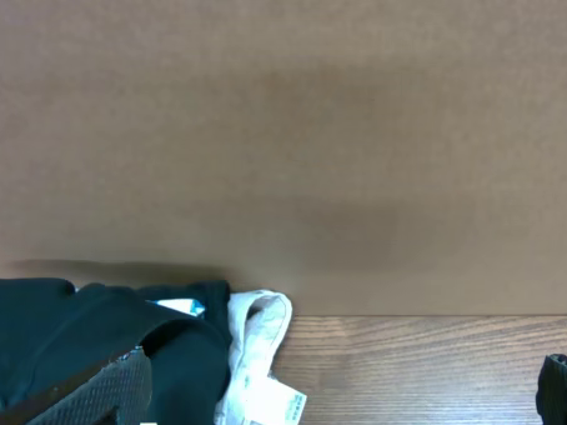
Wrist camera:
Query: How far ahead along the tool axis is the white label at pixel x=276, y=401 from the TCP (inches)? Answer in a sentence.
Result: The white label at pixel x=276, y=401 lies ahead of the gripper tips, along the gripper axis, by 7.3 in.
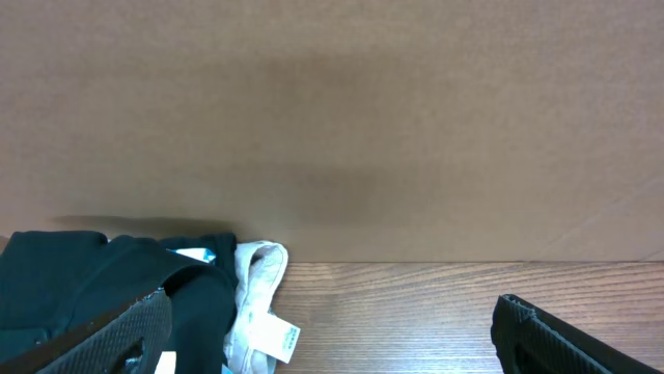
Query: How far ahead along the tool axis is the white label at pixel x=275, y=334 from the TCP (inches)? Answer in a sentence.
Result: The white label at pixel x=275, y=334 lies ahead of the gripper tips, along the gripper axis, by 7.3 in.
